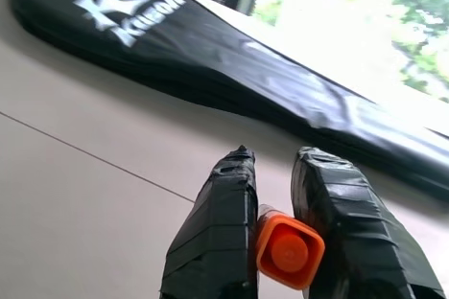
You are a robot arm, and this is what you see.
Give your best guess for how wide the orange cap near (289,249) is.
0.012 m
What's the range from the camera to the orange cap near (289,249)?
0.065 m
